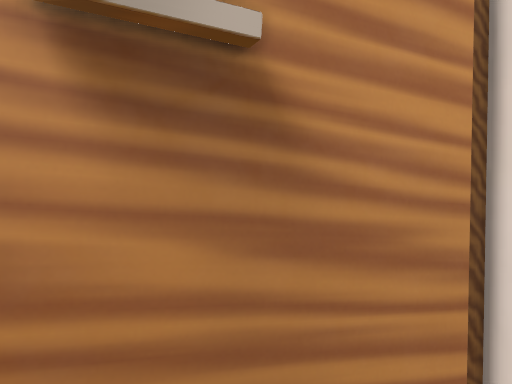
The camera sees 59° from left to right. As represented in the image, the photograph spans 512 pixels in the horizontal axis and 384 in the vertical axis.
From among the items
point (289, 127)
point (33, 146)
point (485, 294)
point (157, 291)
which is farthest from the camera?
point (485, 294)

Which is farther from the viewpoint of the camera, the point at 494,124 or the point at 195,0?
the point at 494,124

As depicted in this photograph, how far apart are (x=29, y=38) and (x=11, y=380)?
18.1cm

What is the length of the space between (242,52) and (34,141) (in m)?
0.14

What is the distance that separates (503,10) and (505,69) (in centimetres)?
5.7

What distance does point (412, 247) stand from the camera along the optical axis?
35.7 cm

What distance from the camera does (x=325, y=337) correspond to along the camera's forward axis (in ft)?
1.05

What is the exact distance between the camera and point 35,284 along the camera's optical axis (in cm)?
24.2

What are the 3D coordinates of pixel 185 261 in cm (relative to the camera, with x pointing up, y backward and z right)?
(-4.3, -27.8, -4.3)

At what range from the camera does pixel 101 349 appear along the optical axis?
0.839 ft

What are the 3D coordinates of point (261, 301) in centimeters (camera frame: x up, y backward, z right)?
(-7.2, -29.9, 0.4)

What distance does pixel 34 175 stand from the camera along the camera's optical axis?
244 mm

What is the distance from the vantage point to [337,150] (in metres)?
0.33

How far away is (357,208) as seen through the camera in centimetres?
33.5

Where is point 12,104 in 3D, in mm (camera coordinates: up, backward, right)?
(46, -240, -129)

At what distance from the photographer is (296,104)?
315 millimetres

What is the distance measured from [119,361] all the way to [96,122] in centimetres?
13.7

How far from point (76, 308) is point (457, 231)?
0.977 ft

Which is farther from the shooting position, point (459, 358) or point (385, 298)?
point (459, 358)

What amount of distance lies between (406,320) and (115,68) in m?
0.28

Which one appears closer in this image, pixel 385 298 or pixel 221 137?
pixel 221 137

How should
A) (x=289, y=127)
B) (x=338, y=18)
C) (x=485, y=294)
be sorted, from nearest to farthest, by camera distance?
(x=289, y=127) → (x=338, y=18) → (x=485, y=294)

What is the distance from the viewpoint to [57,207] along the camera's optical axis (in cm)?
24.8
